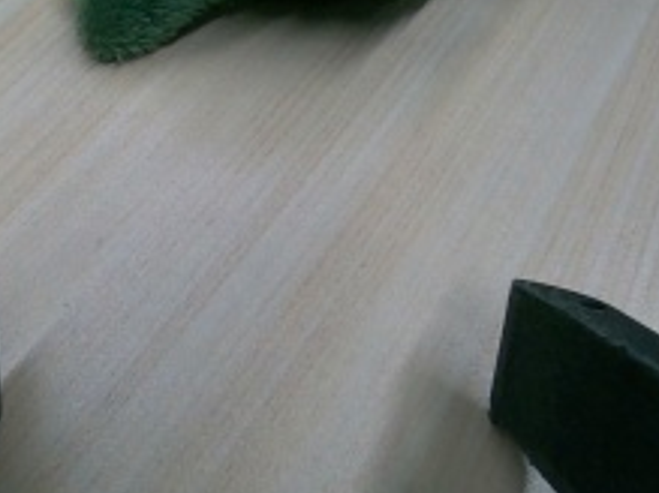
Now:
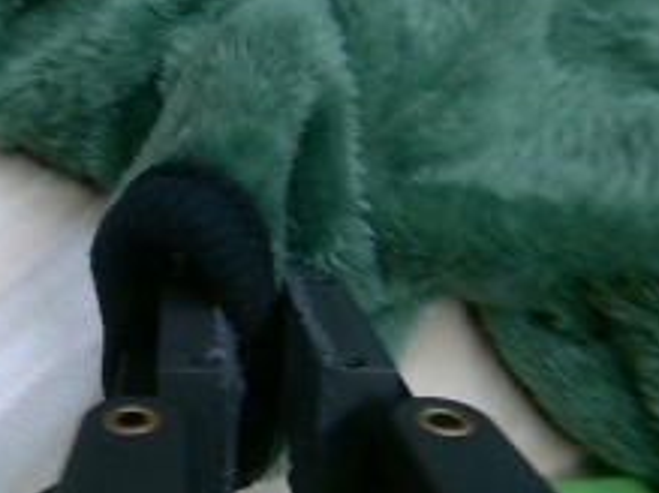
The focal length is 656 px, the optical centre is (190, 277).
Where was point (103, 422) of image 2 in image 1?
on the gripper
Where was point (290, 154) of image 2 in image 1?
out of view
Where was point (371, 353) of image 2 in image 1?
on the gripper
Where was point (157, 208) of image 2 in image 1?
out of view
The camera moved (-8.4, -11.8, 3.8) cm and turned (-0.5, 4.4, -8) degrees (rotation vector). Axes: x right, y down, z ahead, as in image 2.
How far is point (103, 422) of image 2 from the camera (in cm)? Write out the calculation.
In image 1: it moves with the camera, so can't triangulate
Depth by eye ≈ 6.7 cm
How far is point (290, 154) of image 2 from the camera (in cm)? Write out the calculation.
In image 1: out of view, so can't triangulate
Depth by eye ≈ 8.7 cm
